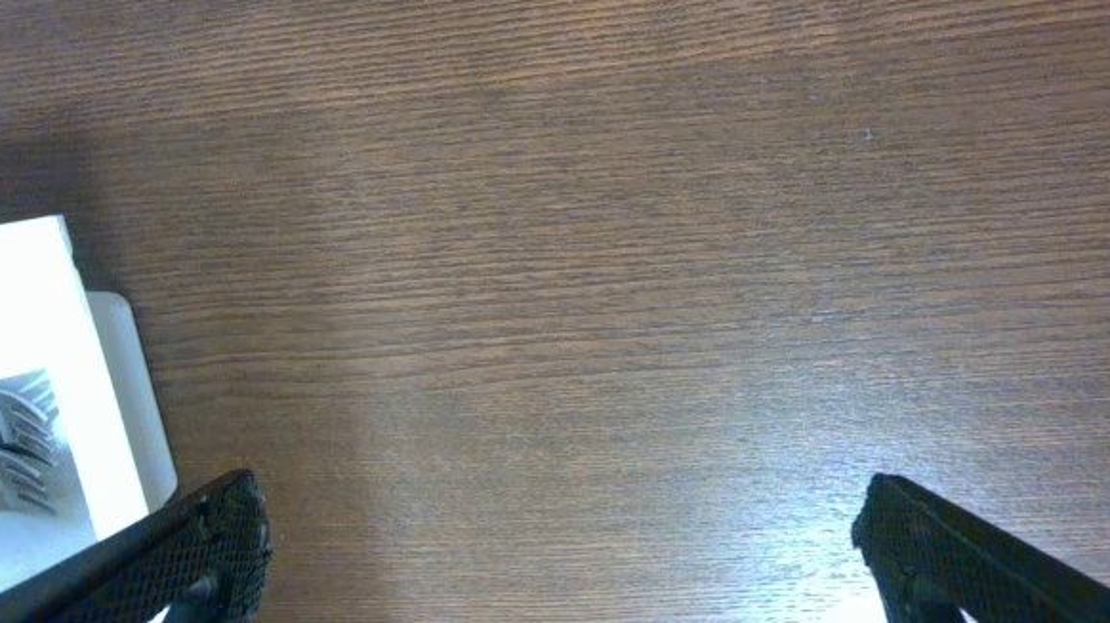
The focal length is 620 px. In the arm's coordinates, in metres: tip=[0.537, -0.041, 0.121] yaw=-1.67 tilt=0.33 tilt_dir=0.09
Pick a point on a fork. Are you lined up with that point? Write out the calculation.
Fork: at (0, 479)
Where the gripper would land: (585, 338)
Offset right in the picture ≈ -0.220 m
Offset up in the picture ≈ -0.057 m
Picture right, in the arm's axes = (cos(yaw), sin(yaw)) = (cos(-1.67), sin(-1.67)) = (-0.099, -0.995)
Picture up, in the arm's axes = (-sin(yaw), cos(yaw)) = (0.995, -0.099)
Move = offset right × picture right + offset up × picture up = -0.220 × (-0.099, -0.995) + (-0.057) × (0.995, -0.099) = (-0.035, 0.225) m
New position = tip + move = (0.537, -0.041) + (-0.035, 0.225) = (0.502, 0.184) m
Distance to move = √((-0.035)² + 0.225²) = 0.228 m
Lined up (within 0.02 m)? 0.228 ≥ 0.02, so no
